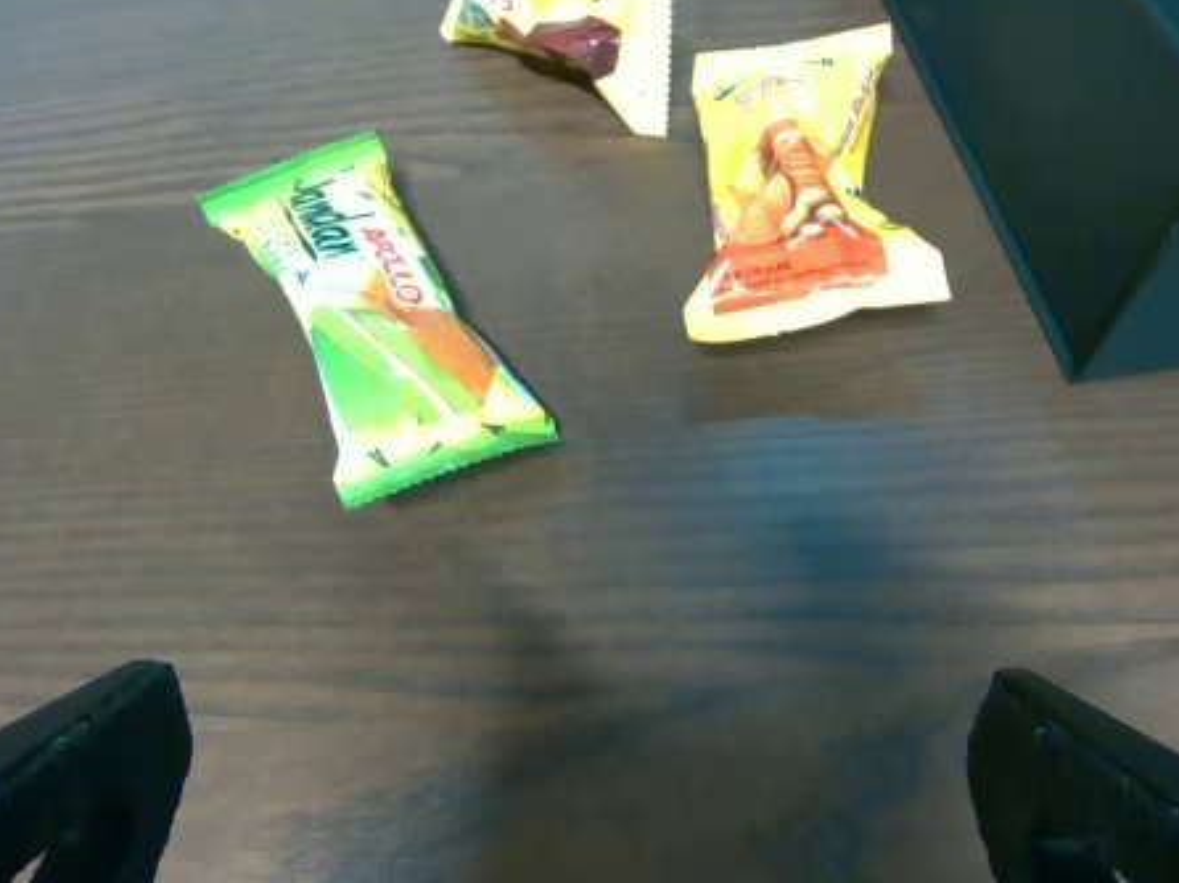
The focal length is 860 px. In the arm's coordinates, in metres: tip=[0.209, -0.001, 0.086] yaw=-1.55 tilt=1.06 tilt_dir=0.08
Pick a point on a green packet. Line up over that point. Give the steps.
Green packet: pixel (434, 408)
Spot straight below the gripper: (621, 844)
Offset right in the picture ≈ -0.042 m
Offset up in the picture ≈ 0.094 m
Picture right, in the arm's axes = (cos(yaw), sin(yaw)) = (cos(-1.55), sin(-1.55)) = (0.021, -1.000)
Picture up, in the arm's axes = (-sin(yaw), cos(yaw)) = (1.000, 0.021)
Move = offset right × picture right + offset up × picture up = -0.042 × (0.021, -1.000) + 0.094 × (1.000, 0.021) = (0.093, 0.044) m
Goal = tip + move = (0.209, -0.001) + (0.093, 0.044) = (0.302, 0.043) m
Length of the move = √(0.093² + 0.044²) = 0.103 m
Lined up before the move (within 0.02 m)? 0.103 ≥ 0.02, so no
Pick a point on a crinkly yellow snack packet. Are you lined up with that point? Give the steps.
Crinkly yellow snack packet: pixel (556, 1)
Spot straight below the gripper: (621, 844)
Offset right in the picture ≈ -0.013 m
Offset up in the picture ≈ 0.253 m
Picture right, in the arm's axes = (cos(yaw), sin(yaw)) = (cos(-1.55), sin(-1.55)) = (0.021, -1.000)
Picture up, in the arm's axes = (-sin(yaw), cos(yaw)) = (1.000, 0.021)
Move = offset right × picture right + offset up × picture up = -0.013 × (0.021, -1.000) + 0.253 × (1.000, 0.021) = (0.253, 0.018) m
Goal = tip + move = (0.209, -0.001) + (0.253, 0.018) = (0.462, 0.017) m
Length of the move = √(0.253² + 0.018²) = 0.254 m
Lined up (within 0.02 m)? 0.254 ≥ 0.02, so no
